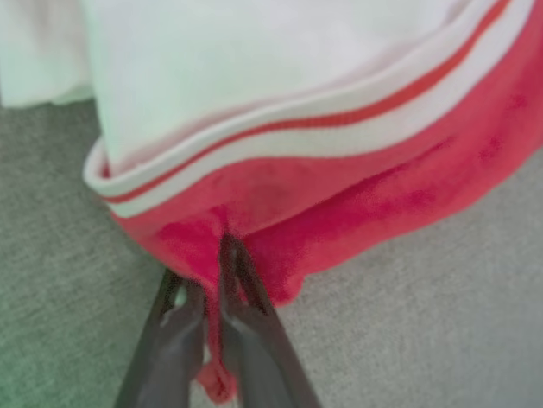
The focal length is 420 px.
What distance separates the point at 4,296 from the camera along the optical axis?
8.0cm

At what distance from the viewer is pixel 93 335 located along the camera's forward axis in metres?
0.089

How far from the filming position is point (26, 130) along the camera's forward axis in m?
0.077

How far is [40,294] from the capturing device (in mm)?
83

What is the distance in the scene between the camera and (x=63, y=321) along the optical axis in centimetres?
8.6

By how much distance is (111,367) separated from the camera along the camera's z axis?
0.300 ft

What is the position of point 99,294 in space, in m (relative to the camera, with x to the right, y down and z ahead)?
(-0.037, 0.019, 0.089)

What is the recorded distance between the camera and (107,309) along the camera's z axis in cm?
9.0

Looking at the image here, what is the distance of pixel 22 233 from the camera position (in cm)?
8.1

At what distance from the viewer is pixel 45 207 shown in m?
0.082
